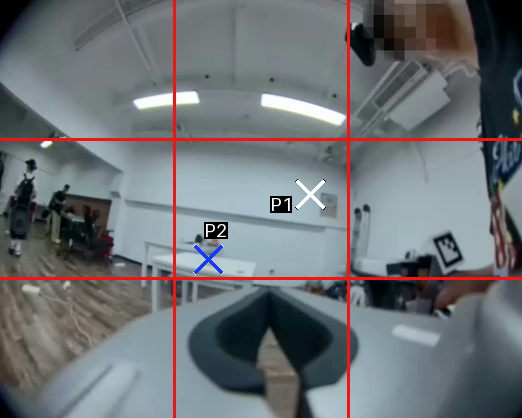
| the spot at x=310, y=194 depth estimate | 10 feet |
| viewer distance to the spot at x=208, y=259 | 4 feet |
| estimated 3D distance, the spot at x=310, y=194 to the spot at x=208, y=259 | 8 feet |
